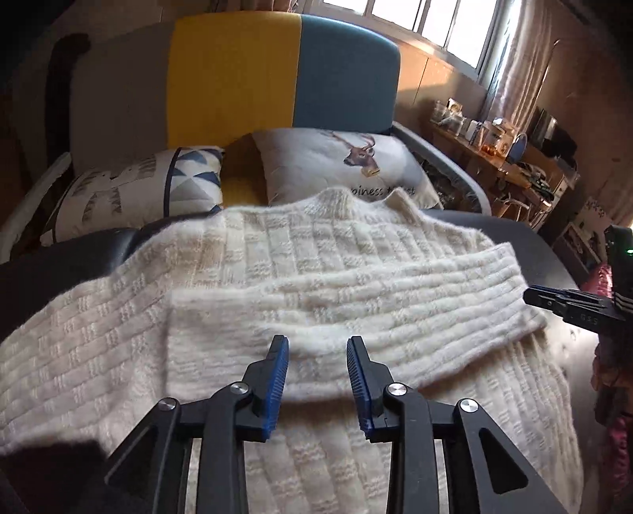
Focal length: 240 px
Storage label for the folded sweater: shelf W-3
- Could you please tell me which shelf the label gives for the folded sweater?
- Shelf W-3
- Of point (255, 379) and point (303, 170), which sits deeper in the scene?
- point (303, 170)
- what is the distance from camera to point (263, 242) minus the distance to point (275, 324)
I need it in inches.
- about 2.1 in
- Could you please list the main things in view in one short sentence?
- A cream knit sweater lies in front of a chair with two patterned cushions, with black grippers in view and a cluttered table by a window.
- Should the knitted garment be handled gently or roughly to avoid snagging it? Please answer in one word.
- Gently
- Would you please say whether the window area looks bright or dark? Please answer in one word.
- Bright
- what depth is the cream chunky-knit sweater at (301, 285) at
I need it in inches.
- about 7.2 in
